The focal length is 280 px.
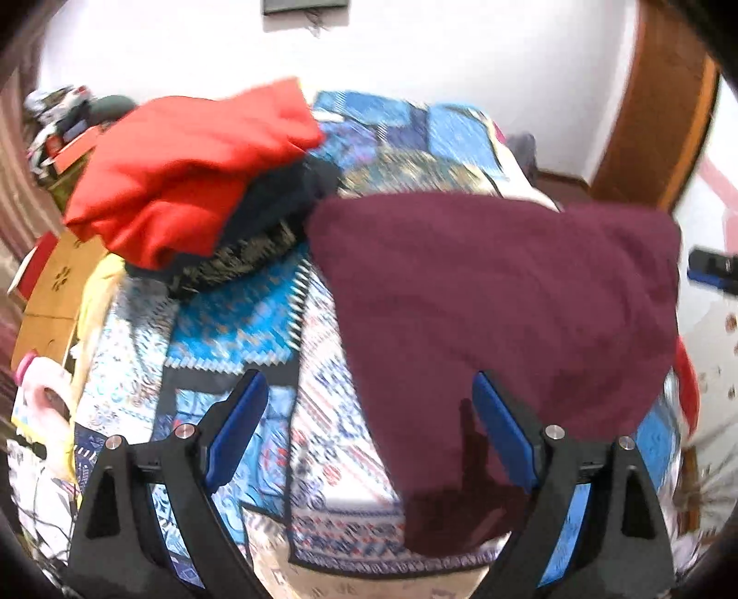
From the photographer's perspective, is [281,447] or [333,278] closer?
[281,447]

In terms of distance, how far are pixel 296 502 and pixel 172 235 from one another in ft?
0.735

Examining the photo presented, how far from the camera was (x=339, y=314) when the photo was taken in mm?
230

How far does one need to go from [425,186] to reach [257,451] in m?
0.353

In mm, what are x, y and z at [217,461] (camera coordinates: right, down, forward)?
(-42, 45, 60)

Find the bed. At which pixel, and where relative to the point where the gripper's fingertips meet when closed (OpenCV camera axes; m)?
(258,322), offset (-0.116, -0.010, 0.150)

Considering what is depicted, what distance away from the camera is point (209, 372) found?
259 mm

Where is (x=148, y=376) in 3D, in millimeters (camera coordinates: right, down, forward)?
(-262, 92, 249)

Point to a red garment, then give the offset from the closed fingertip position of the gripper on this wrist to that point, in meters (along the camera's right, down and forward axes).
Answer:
(184, 170), offset (-0.149, -0.138, 0.043)

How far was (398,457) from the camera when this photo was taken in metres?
0.150

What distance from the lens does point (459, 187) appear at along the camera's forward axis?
346 millimetres

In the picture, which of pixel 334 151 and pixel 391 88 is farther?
pixel 391 88

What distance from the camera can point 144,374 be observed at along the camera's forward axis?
0.810 ft

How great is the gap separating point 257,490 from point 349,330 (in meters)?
0.150

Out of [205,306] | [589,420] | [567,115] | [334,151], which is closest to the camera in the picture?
[589,420]

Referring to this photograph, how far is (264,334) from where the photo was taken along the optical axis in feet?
0.884

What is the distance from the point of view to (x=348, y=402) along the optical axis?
0.651 ft

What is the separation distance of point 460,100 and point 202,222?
160.0 centimetres

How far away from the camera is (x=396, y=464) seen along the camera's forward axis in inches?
5.82

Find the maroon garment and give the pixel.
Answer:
(498, 295)
